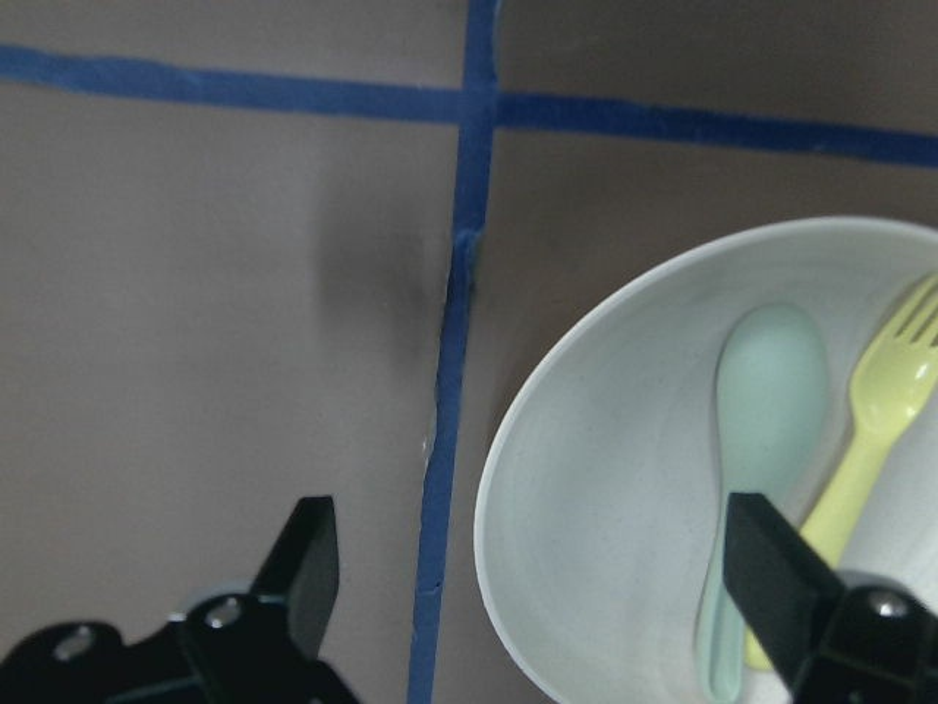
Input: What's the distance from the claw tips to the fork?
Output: 141mm.
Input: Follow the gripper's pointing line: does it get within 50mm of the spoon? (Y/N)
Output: N.
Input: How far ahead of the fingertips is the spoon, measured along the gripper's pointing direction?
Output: 64mm.
